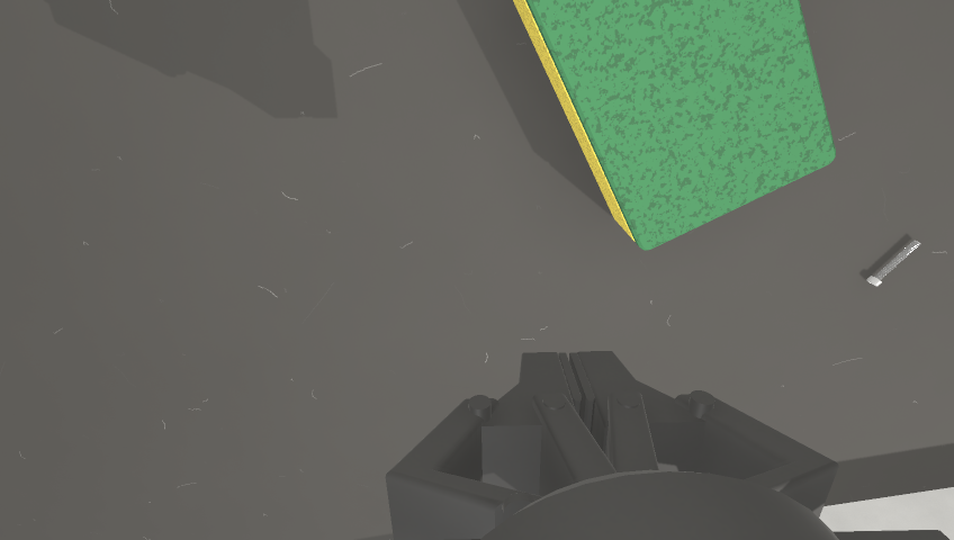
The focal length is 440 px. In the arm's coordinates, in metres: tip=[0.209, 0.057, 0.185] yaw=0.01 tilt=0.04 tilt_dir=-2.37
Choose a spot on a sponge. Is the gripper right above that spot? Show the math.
Sponge: at (684, 102)
Going straight down, the gripper lands at: (533, 258)
Error right in the picture ~ 0.041 m
Error up in the picture ~ 0.066 m
Picture right, in the arm's axes = (cos(yaw), sin(yaw)) = (cos(0.01), sin(0.01)) = (1.000, 0.010)
Picture up, in the arm's axes = (-sin(yaw), cos(yaw)) = (-0.010, 1.000)
Move = error right * picture right + error up * picture up = 0.041 * (1.000, 0.010) + 0.066 * (-0.010, 1.000) = (0.040, 0.066) m
Target = tip + move = (0.209, 0.057) + (0.040, 0.066) = (0.249, 0.123) m
Distance to move = sqrt(0.040**2 + 0.066**2) = 0.077 m
Lined up (within 0.02 m)? 0.077 >= 0.02, so no
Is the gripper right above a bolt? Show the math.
Bolt: at (896, 261)
Going straight down, the gripper lands at: (533, 258)
Error right in the picture ~ 0.155 m
Error up in the picture ~ -0.002 m
Picture right, in the arm's axes = (cos(yaw), sin(yaw)) = (cos(0.01), sin(0.01)) = (1.000, 0.010)
Picture up, in the arm's axes = (-sin(yaw), cos(yaw)) = (-0.010, 1.000)
Move = error right * picture right + error up * picture up = 0.155 * (1.000, 0.010) + (-0.002) * (-0.010, 1.000) = (0.155, 0.000) m
Target = tip + move = (0.209, 0.057) + (0.155, 0.000) = (0.364, 0.057) m
Distance to move = sqrt(0.155**2 + 0.000**2) = 0.155 m
Lined up (within 0.02 m)? 0.155 >= 0.02, so no
